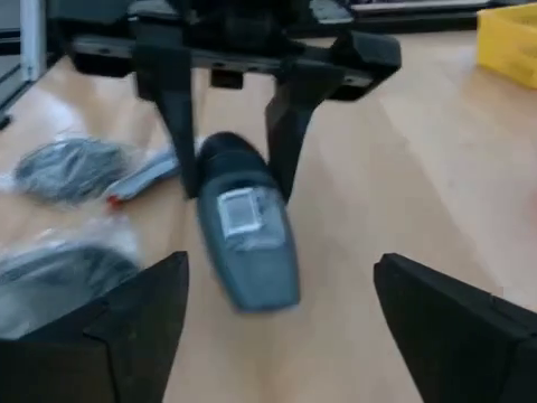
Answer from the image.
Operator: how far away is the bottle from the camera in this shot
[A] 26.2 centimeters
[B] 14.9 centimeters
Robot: [B]
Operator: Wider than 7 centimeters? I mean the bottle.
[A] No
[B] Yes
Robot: [A]
